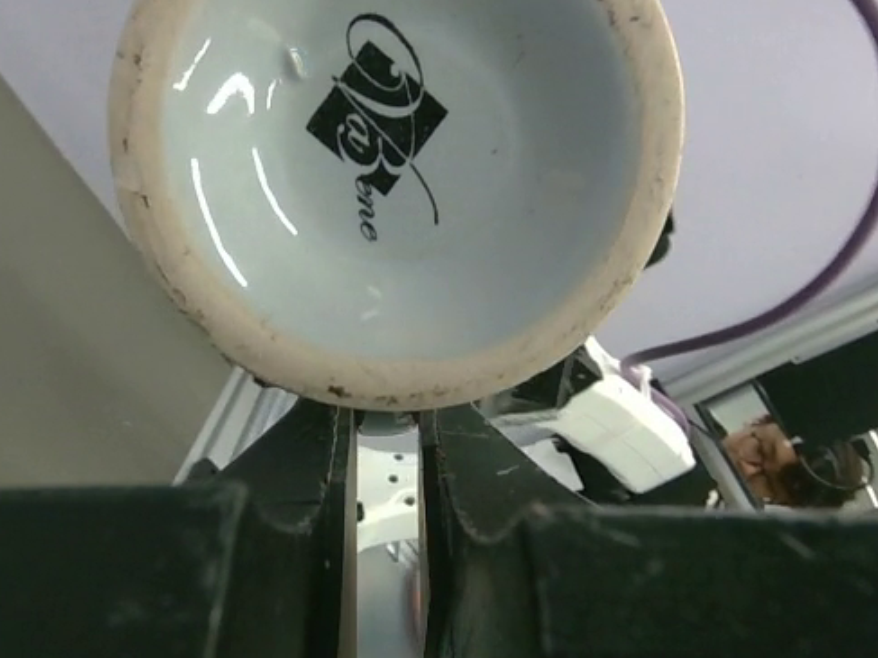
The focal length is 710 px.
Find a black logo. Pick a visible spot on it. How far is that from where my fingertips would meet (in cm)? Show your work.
Where the fingertips would meet: at (390, 366), depth ~ 14.9 cm
Black logo: at (379, 116), depth ~ 9.3 cm
Ahead = object depth - fingertip depth = 9.3 - 14.9 = -5.6 cm
Right of the fingertips ~ -0.2 cm
Down from the fingertips ~ -4.0 cm
Distance = sqrt(ahead**2 + right**2 + down**2) = sqrt((-5.6)**2 + (-0.2)**2 + (-4.0)**2) = 6.9 cm
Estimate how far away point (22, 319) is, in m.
0.524
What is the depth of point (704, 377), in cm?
80.4
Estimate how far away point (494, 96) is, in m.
0.092
